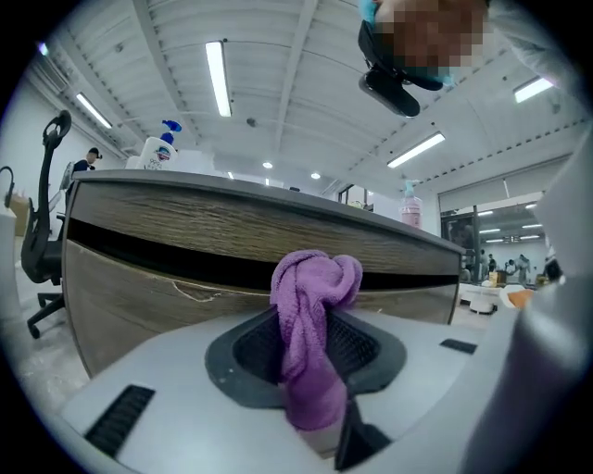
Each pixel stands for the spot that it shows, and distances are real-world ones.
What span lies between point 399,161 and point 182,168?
14.818ft

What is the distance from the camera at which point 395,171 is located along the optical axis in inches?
113.13

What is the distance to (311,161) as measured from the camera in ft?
10.006

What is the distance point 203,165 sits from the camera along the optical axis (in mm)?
2531

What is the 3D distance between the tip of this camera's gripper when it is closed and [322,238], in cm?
5.8

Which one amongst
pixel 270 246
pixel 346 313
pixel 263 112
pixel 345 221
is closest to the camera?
pixel 346 313

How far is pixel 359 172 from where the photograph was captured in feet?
10.690

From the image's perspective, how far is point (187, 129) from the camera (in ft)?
6.336

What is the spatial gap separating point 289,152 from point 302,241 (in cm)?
338.4

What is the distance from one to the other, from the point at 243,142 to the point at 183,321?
3587 millimetres

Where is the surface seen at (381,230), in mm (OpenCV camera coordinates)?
(96, -7, 153)

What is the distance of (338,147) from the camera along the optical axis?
256.5 cm

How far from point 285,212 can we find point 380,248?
11.6 centimetres

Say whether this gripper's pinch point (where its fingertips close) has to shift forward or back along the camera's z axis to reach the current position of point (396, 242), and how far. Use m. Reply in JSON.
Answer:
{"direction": "forward", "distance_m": 0.049}

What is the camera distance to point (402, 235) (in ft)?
0.535

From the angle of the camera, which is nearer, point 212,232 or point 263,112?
point 212,232

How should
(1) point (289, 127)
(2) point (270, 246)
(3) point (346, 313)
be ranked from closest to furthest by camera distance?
(3) point (346, 313) → (2) point (270, 246) → (1) point (289, 127)

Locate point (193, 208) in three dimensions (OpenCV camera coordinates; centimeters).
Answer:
(-9.3, -2.4, 10.4)

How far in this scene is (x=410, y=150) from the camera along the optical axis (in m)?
1.761

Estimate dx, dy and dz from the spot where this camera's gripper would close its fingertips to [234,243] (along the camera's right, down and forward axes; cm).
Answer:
(-6.3, -4.8, 0.2)

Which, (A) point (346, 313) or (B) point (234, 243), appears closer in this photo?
(A) point (346, 313)

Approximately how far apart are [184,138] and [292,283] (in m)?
4.026

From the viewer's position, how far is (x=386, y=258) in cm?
15.3

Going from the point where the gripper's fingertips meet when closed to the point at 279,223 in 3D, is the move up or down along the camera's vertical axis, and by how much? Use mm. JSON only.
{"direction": "up", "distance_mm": 65}

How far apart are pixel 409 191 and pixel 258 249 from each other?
0.442 metres

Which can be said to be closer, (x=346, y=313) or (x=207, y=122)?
(x=346, y=313)

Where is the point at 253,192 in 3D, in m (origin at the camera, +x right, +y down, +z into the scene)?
(-0.040, -0.038, 0.115)
